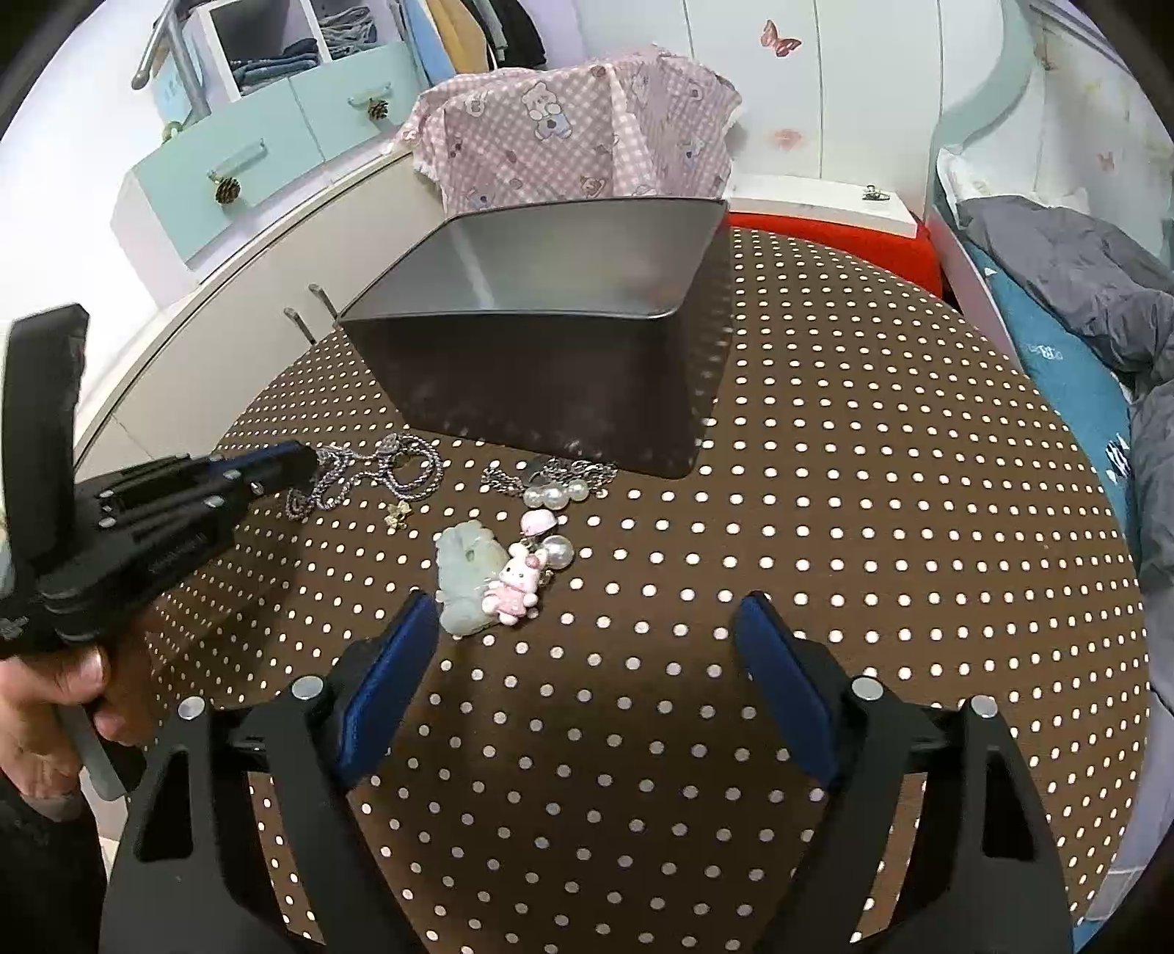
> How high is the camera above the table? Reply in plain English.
It's 13.2 centimeters up.
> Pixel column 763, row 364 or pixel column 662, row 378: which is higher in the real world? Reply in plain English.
It's pixel column 662, row 378.
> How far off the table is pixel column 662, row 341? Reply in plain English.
It's 6.0 centimeters up.
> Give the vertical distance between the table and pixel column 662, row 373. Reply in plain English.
It's 4.9 centimeters up.
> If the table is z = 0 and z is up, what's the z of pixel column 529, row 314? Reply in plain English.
Its height is 6.7 centimeters.
